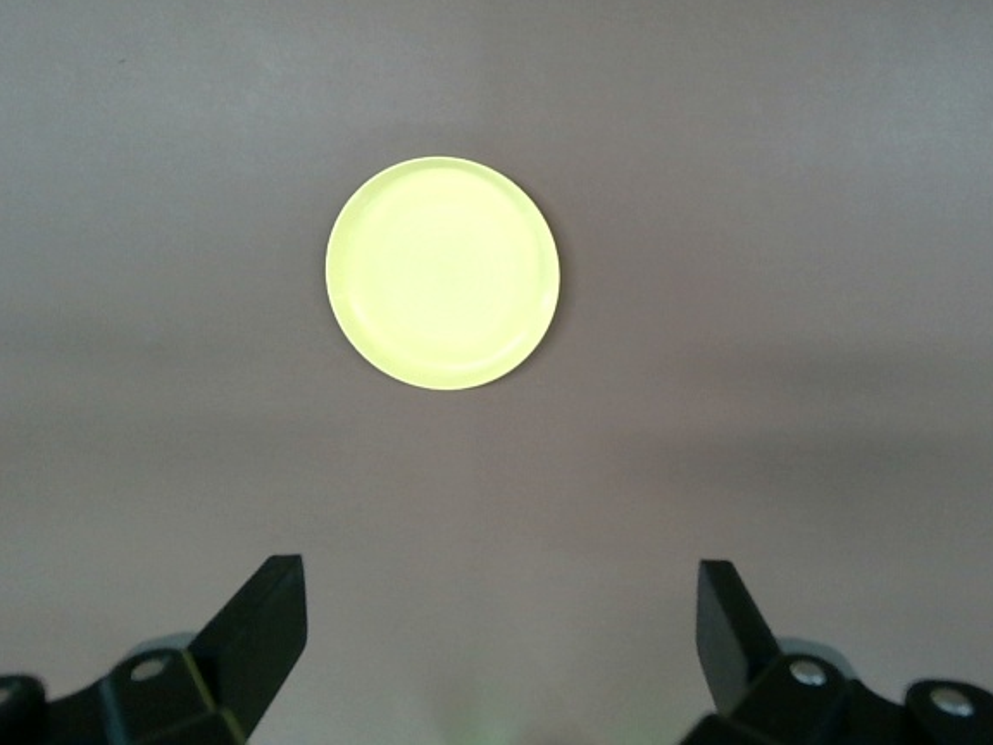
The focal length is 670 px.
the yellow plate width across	19 centimetres.
